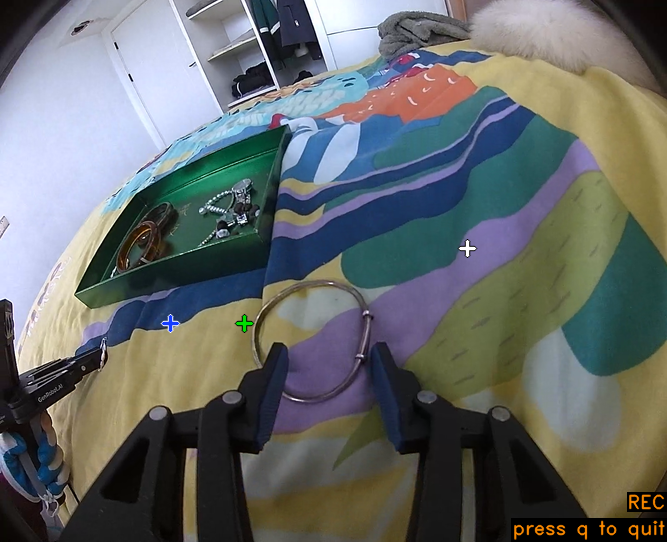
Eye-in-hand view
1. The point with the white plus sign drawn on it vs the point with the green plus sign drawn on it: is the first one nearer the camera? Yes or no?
Yes
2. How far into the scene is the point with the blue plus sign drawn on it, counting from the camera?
Approx. 17.2 cm
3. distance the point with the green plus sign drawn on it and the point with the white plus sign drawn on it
Approx. 13.5 cm
